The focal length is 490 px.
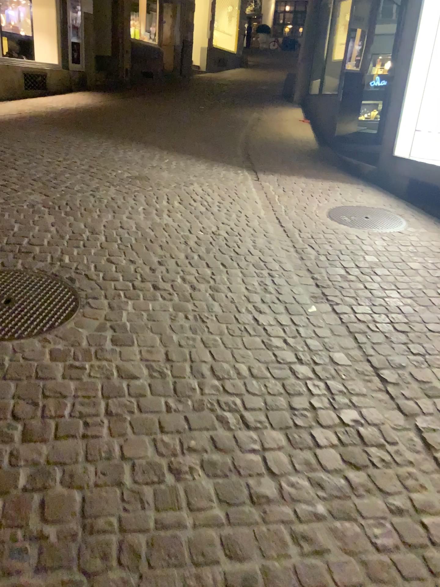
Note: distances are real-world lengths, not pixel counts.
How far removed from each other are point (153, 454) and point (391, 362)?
1.35 metres

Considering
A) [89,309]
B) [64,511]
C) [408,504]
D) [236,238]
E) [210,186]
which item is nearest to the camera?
[64,511]

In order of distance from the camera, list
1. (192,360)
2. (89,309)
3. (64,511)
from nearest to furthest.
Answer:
(64,511), (192,360), (89,309)

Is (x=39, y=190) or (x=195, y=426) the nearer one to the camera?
(x=195, y=426)

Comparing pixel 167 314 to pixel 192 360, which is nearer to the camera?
pixel 192 360

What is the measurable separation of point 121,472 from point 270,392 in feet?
2.50

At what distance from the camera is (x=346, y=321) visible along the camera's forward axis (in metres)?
2.77

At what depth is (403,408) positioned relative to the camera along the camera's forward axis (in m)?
2.16

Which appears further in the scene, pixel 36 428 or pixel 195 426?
pixel 195 426

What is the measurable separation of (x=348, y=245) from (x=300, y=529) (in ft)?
8.72

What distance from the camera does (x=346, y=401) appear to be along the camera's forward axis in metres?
2.13

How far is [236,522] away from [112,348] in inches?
38.6

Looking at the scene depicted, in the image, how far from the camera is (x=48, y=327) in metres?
2.26

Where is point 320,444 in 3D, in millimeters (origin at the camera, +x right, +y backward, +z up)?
(389, -1865, -603)

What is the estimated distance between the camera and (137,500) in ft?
4.96

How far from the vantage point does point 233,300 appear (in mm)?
2801

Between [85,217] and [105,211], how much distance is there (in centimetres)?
23

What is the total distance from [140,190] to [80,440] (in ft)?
9.58

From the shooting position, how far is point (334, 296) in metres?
3.03

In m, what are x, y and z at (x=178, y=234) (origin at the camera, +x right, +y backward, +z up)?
(-0.29, -3.55, 0.39)

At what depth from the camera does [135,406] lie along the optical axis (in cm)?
188

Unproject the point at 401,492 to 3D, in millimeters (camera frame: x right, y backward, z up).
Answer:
(641, -1719, -725)

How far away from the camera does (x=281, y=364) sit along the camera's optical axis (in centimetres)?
231
